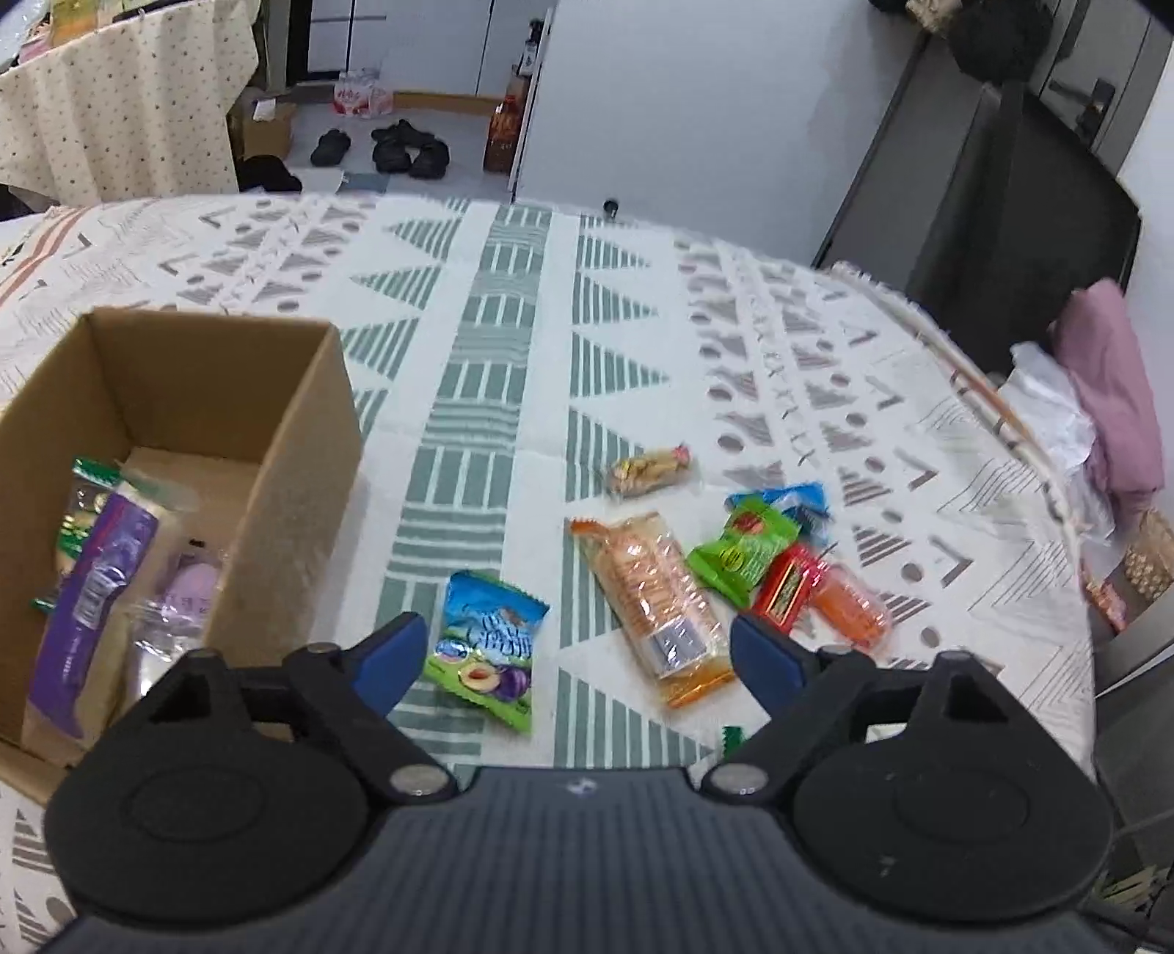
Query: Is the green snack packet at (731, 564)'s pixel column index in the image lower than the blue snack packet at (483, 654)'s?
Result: no
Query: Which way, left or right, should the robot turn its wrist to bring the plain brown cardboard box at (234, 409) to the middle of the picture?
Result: left
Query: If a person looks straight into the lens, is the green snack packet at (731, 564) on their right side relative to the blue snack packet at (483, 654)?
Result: no
